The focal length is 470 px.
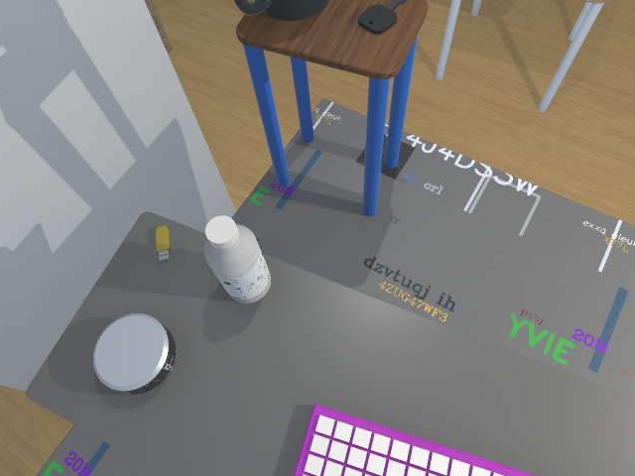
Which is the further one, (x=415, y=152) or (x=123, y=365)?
(x=415, y=152)

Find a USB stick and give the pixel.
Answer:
(163, 242)

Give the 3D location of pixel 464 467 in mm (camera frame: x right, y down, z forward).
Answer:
(139, 218, 455)

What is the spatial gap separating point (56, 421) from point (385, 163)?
4.145 ft

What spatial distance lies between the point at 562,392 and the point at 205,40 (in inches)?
76.17

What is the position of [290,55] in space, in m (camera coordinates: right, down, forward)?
(-0.024, -0.158, 0.406)

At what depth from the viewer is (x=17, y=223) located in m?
0.732

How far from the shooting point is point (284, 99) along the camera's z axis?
1809 millimetres

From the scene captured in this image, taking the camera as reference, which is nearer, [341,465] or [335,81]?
[341,465]

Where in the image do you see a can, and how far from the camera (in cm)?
(134, 354), 50.3 cm

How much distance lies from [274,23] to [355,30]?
7.3 cm

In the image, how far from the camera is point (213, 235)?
44.5 cm

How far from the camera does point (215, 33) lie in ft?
6.560

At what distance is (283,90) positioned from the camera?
182.9 centimetres

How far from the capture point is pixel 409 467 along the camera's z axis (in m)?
0.458

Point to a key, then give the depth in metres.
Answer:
(379, 17), 0.406 metres

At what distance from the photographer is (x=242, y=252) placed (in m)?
0.466

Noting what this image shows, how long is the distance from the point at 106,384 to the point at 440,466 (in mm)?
349

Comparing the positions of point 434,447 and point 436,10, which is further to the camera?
point 436,10

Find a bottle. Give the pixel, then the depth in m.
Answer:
[236, 260], 0.466 m

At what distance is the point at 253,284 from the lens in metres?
0.516
